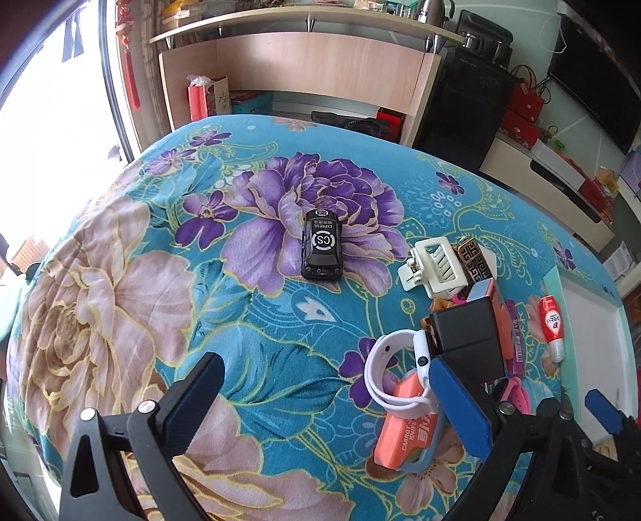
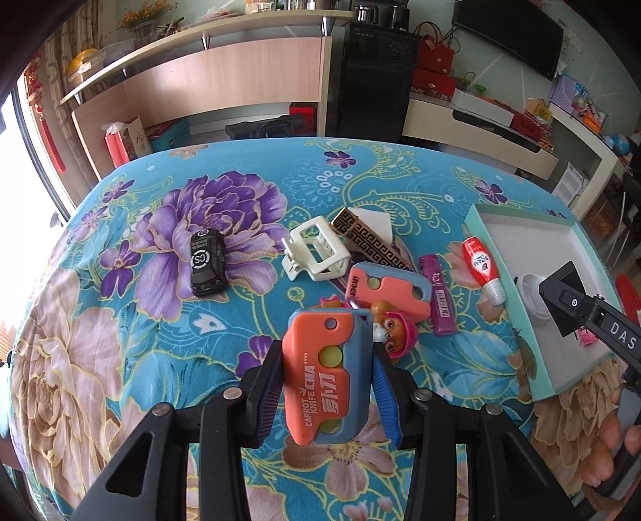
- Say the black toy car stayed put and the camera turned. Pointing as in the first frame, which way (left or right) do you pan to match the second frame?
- right
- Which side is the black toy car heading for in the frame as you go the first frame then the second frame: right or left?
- left
